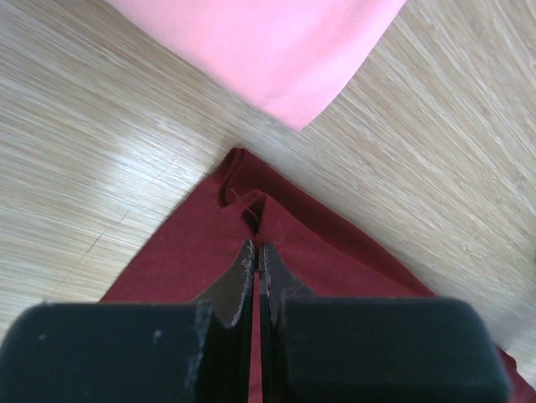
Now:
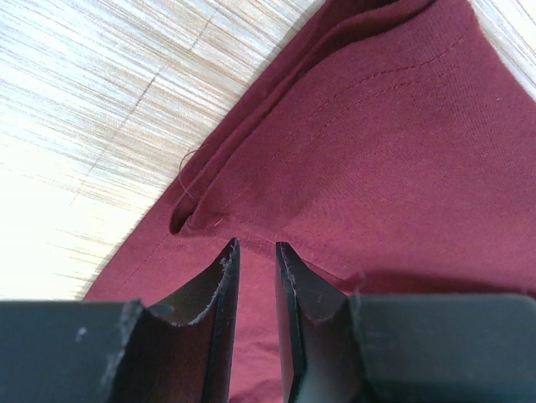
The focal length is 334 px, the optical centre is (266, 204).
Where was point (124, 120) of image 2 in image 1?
[82, 256]
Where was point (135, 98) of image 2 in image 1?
[89, 246]
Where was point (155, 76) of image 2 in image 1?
[101, 235]
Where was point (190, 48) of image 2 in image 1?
[120, 221]
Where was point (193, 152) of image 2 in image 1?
[123, 269]
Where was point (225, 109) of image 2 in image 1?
[140, 246]
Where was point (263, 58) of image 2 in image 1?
[158, 221]
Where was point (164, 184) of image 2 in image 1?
[105, 288]
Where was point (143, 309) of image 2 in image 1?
on the gripper
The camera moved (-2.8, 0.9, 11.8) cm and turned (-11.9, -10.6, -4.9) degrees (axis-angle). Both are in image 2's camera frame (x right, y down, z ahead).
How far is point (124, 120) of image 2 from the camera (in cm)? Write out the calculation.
Match in image 1: (82, 256)
Lens distortion: small
Corrected for the turn = (82, 256) rotated by (11.9, 10.6, 4.9) degrees = (156, 173)
Parallax in y = 173 − 120 = 53 px
Pixels from centre = 173 − 204 = -31 px
Depth = (focal length × move down − pixels from centre × move ahead) / parallax = (334 × 0.9 − (-31) × 11.8) / 53 = (300.6 − (-365.8)) / 53 = 666.4 / 53 = 12.6 cm
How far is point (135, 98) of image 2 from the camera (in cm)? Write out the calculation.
Match in image 1: (89, 246)
Lens distortion: small
Corrected for the turn = (89, 246) rotated by (11.9, 10.6, 4.9) degrees = (162, 164)
Parallax in y = 164 − 98 = 66 px
Pixels from centre = 164 − 204 = -40 px
Depth = (focal length × move down − pixels from centre × move ahead) / parallax = (334 × 0.9 − (-40) × 11.8) / 66 = (300.6 − (-472)) / 66 = 772.6 / 66 = 11.7 cm
